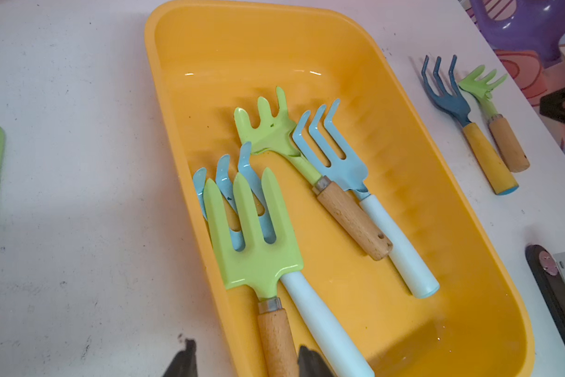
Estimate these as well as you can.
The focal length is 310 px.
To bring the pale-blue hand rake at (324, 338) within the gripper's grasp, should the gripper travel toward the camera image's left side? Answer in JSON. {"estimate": "no"}
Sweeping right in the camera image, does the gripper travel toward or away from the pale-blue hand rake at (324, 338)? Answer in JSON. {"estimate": "toward"}
